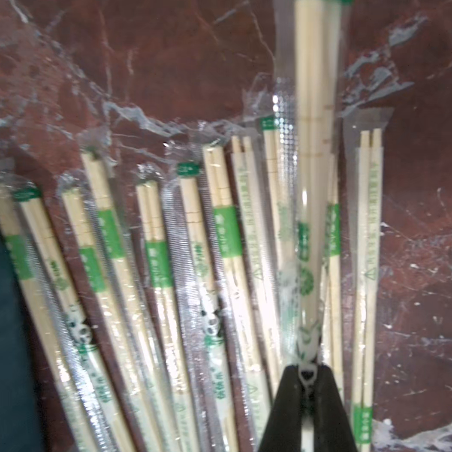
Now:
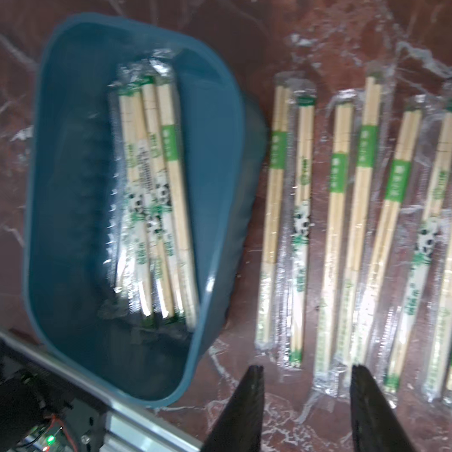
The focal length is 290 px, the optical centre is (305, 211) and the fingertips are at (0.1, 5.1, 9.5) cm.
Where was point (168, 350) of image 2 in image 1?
out of view
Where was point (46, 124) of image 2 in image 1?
out of view
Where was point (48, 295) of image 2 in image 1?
out of view
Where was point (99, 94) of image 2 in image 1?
out of view
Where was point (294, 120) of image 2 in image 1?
[22, 219]
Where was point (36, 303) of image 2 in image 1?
out of view
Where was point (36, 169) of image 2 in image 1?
out of view
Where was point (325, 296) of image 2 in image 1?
[134, 401]
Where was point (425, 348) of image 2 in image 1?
[251, 424]
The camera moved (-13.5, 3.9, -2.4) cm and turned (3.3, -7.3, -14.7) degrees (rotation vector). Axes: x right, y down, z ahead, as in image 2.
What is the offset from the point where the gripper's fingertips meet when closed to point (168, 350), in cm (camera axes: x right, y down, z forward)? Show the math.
In image 1: out of view, so can't triangulate
Depth by eye: about 26.1 cm
Right of the camera: about -12.3 cm
Down from the camera: about 11.6 cm
Offset = (right, down, depth) - fingertips = (-12.3, 11.6, 26.1) - (0.1, 5.1, 9.5) = (-12.4, 6.5, 16.6) cm
Would closing now pinch that exact spot? no
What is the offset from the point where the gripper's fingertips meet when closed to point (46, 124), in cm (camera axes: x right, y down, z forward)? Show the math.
In image 1: out of view, so can't triangulate
Depth by eye: about 21.1 cm
Right of the camera: about -18.9 cm
Down from the camera: about -5.9 cm
Offset = (right, down, depth) - fingertips = (-18.9, -5.9, 21.1) - (0.1, 5.1, 9.5) = (-19.0, -11.0, 11.6) cm
Would closing now pinch that exact spot? no
